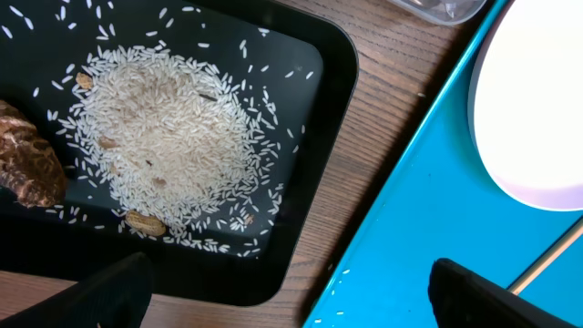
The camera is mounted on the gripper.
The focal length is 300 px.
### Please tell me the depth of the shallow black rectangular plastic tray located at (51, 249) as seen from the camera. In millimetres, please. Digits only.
198

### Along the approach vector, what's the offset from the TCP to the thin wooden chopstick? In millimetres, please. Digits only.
129

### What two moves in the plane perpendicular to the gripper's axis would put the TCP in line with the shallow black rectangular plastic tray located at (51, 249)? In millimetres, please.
left by 163 / down by 66

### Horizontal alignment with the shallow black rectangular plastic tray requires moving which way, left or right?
left

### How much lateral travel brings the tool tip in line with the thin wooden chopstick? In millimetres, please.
right by 228

